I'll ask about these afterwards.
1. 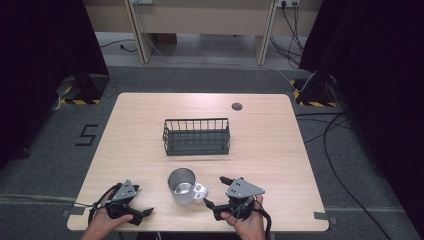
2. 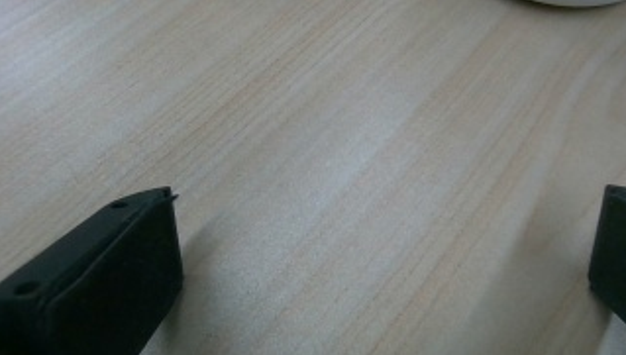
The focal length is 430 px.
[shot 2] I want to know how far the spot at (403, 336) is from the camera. 89 mm
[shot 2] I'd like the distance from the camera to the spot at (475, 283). 93 mm
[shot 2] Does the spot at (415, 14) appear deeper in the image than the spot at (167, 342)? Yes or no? yes
